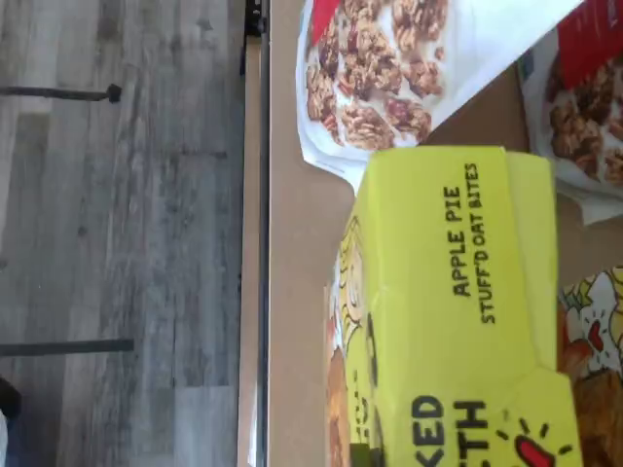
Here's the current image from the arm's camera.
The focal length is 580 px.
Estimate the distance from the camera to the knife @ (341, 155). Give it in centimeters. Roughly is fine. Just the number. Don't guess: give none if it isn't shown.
none
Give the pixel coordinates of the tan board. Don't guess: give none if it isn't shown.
(293, 244)
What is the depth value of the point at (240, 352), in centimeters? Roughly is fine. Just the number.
92
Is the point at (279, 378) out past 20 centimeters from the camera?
Yes.
